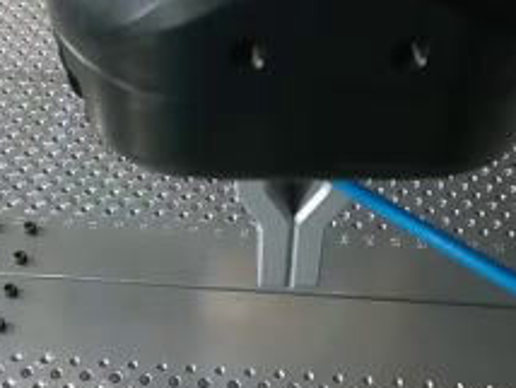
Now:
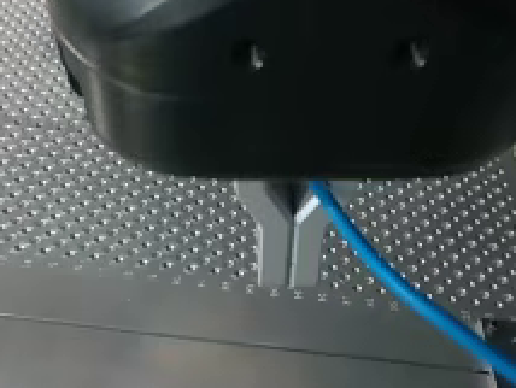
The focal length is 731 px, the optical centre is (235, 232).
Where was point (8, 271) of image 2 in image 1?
[76, 233]
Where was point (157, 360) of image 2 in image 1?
[229, 315]
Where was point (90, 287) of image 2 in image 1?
[157, 245]
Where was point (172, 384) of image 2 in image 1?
[245, 339]
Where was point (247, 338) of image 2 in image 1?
[318, 288]
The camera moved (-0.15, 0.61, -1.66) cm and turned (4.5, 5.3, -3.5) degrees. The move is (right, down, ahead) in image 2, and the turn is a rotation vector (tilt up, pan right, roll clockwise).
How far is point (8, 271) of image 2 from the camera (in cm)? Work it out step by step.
Same point in image 1: (76, 233)
Lens distortion: small
With the camera's turn undone = (76, 233) rotated by (-4.5, -5.3, 3.5) degrees = (1, 279)
Shift in y = 279 − 271 = 8 px, too small to triangulate
Estimated depth ≈ 57.6 cm
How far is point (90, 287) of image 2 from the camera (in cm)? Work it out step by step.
Same point in image 1: (157, 245)
Lens distortion: small
With the camera's turn undone = (157, 245) rotated by (-4.5, -5.3, 3.5) degrees = (85, 296)
Shift in y = 296 − 287 = 9 px, too small to triangulate
Estimated depth ≈ 57.3 cm
